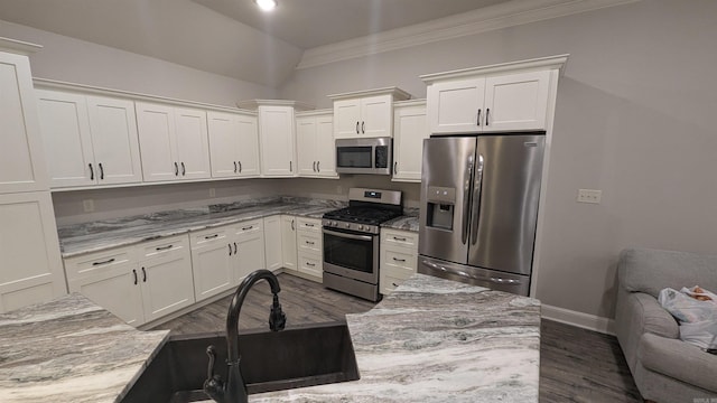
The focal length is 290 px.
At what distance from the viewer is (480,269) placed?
2.49 m

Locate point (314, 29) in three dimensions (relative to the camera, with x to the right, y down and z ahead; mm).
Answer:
(-521, -2023, 3414)

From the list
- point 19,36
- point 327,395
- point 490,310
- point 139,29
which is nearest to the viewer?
point 327,395

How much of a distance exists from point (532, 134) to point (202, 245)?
3278 millimetres

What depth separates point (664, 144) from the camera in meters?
2.39

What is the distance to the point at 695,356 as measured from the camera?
1.65 metres

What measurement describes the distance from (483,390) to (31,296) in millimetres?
2863

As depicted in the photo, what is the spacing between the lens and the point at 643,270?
228cm

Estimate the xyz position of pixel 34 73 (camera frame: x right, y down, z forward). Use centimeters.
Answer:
(-268, -106, 240)

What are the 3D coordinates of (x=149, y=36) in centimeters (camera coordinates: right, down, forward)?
(-209, -166, 291)

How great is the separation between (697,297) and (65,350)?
3488mm

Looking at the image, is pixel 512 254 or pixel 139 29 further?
pixel 139 29

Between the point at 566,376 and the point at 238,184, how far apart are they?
413 cm

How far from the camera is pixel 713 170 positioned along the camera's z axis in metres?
2.27

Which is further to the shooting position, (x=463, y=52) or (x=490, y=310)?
(x=463, y=52)

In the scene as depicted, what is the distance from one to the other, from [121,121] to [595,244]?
14.9ft

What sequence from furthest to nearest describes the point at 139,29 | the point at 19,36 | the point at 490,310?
the point at 139,29
the point at 19,36
the point at 490,310

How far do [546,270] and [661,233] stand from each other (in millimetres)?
924

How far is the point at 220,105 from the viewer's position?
12.0 feet

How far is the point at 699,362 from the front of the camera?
1624 millimetres

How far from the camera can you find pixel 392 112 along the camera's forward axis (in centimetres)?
323

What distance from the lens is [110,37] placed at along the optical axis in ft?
9.00

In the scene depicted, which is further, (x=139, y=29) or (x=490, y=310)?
(x=139, y=29)
